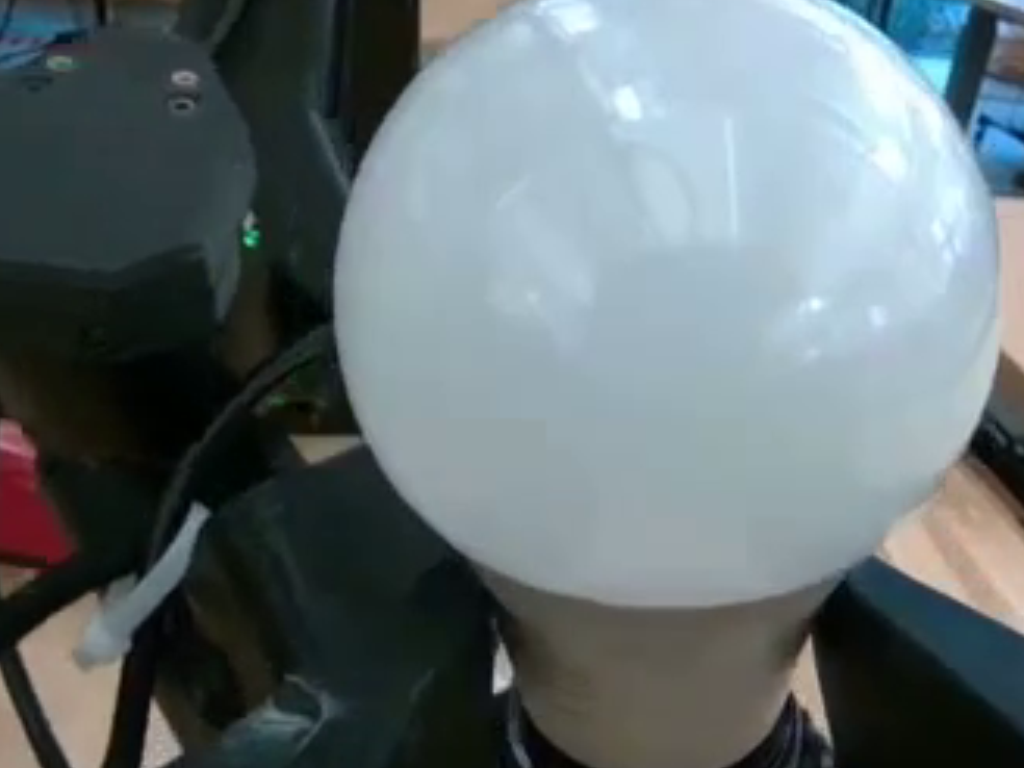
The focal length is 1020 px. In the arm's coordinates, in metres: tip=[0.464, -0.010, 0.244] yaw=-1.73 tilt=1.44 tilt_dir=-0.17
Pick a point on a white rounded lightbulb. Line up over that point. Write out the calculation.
White rounded lightbulb: pixel (672, 338)
Where the gripper would land: (691, 593)
Error right in the image ≈ -0.009 m
Error up in the image ≈ -0.022 m (as if seen from straight overhead; perspective puts the point's pixel above the landing spot)
Image right, in the arm's axes = (cos(yaw), sin(yaw)) = (cos(-1.73), sin(-1.73)) = (-0.159, -0.987)
Image up, in the arm's axes = (-sin(yaw), cos(yaw)) = (0.987, -0.159)
Move = error right × image right + error up × image up = -0.009 × (-0.159, -0.987) + (-0.022) × (0.987, -0.159) = (-0.020, 0.012) m
Goal = tip + move = (0.464, -0.010) + (-0.020, 0.012) = (0.444, 0.002) m
Distance to move = √((-0.020)² + 0.012²) = 0.023 m
Already lined up (within 0.02 m)? 0.023 ≥ 0.02, so no
